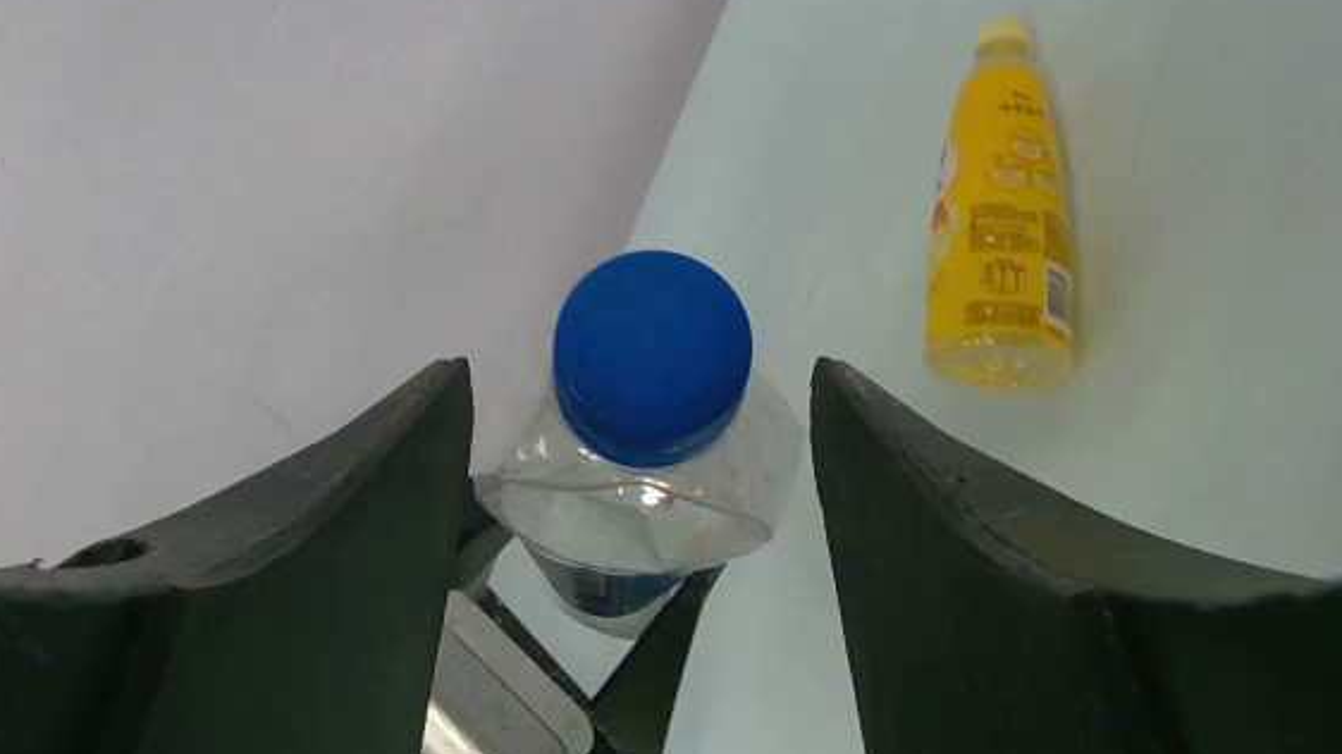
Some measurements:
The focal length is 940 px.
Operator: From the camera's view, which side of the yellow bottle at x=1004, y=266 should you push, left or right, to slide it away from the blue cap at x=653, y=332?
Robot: Left
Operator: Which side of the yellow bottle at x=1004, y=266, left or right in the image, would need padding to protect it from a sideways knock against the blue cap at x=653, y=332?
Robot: Left
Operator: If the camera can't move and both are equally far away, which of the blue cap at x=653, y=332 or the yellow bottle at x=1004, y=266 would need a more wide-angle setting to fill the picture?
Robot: The yellow bottle
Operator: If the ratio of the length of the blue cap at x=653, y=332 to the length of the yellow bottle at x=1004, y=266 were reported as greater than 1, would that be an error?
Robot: Yes
